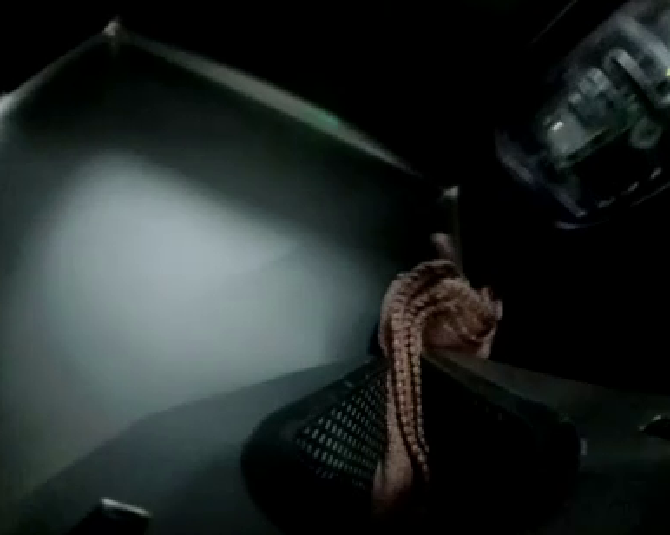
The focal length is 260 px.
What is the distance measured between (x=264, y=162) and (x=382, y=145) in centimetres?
7.7

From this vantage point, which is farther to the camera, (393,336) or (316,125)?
(316,125)

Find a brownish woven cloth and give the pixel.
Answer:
[434, 313]

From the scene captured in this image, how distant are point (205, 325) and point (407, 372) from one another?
0.08 metres

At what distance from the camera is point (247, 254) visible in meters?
0.12

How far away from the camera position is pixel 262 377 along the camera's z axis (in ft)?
0.40

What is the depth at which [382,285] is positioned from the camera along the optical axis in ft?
0.44

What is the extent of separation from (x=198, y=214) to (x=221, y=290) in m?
0.04

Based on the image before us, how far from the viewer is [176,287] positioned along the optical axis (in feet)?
0.34

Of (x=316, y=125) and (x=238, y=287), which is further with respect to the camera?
(x=316, y=125)

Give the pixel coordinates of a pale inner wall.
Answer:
(146, 261)

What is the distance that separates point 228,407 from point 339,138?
0.15 m

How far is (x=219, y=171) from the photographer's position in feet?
0.41

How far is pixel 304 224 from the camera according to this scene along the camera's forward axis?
0.13 m

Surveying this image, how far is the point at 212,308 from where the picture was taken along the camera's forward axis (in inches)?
4.17

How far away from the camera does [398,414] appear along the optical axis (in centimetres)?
10.8

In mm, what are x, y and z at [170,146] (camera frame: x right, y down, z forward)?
(-84, -54, 117)

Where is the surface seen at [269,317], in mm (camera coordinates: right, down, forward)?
(-27, 21, 114)
